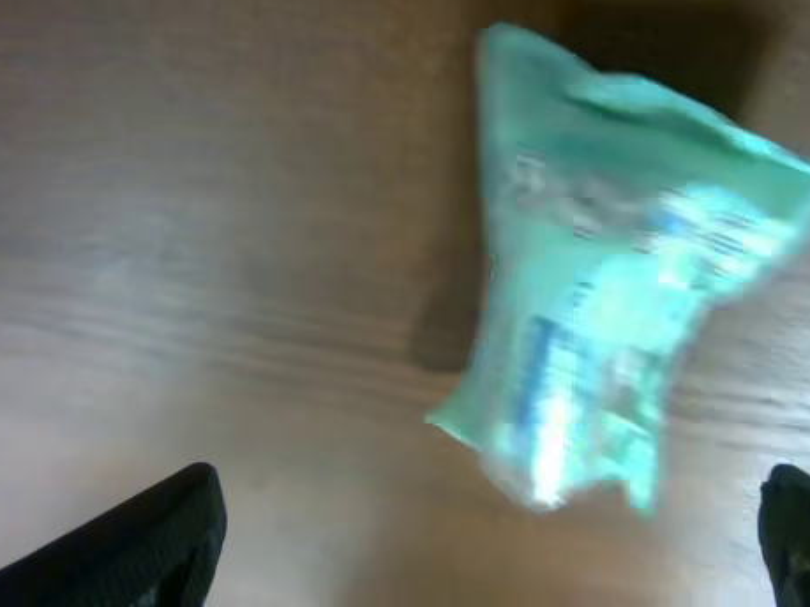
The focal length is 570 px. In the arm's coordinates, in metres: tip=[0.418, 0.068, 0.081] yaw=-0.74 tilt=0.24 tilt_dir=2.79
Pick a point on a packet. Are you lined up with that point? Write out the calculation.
Packet: at (632, 353)
Where the gripper would land: (524, 352)
Error right in the image: about 0.024 m
Error up in the image: about 0.000 m
Image right, in the arm's axes = (cos(yaw), sin(yaw)) = (cos(-0.74), sin(-0.74)) = (0.738, -0.674)
Image up, in the arm's axes = (-sin(yaw), cos(yaw)) = (0.674, 0.738)
Move = error right * image right + error up * image up = 0.024 * (0.738, -0.674) + 0.000 * (0.674, 0.738) = (0.018, -0.016) m
Goal = tip + move = (0.418, 0.068) + (0.018, -0.016) = (0.436, 0.052) m
Distance to move = sqrt(0.018^2 + (-0.016)^2) = 0.024 m
Lined up (within 0.02 m)? 0.024 >= 0.02, so no
